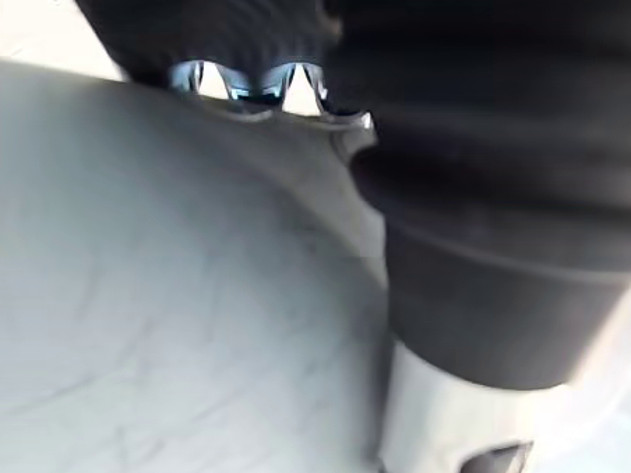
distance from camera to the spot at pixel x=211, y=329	6.9 centimeters
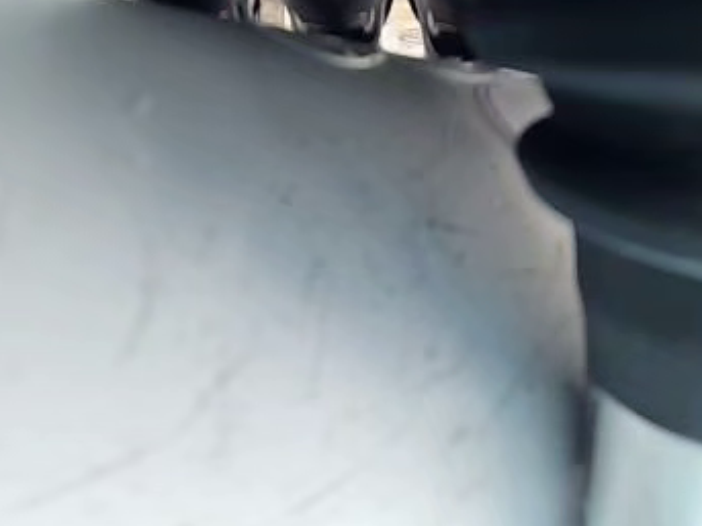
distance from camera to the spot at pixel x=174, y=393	6.8 centimeters
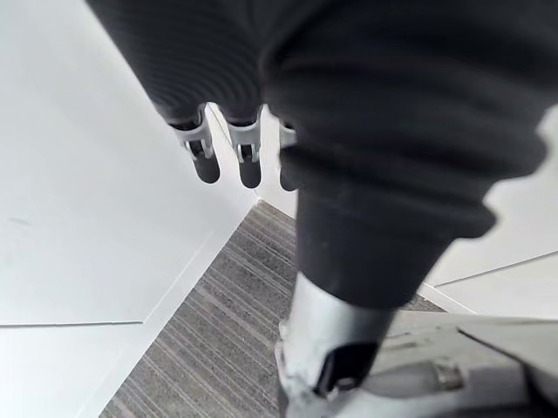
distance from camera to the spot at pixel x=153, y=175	38.2 centimeters
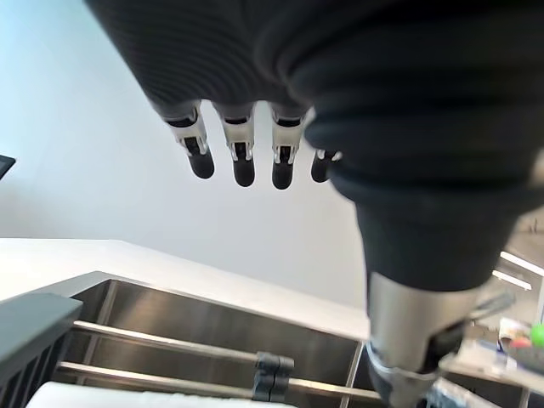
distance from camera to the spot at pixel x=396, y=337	9.1 centimeters
